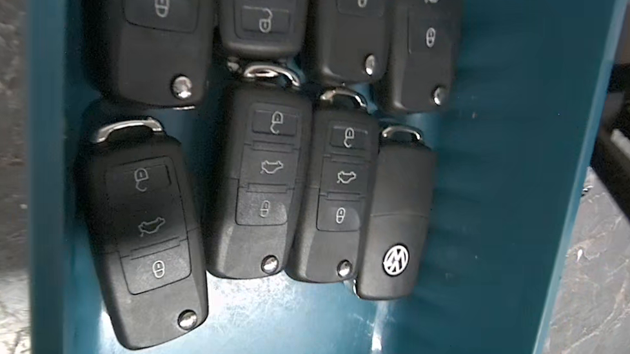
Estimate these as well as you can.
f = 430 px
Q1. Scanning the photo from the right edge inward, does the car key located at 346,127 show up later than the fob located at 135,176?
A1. no

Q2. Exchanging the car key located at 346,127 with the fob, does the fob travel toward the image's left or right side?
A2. right

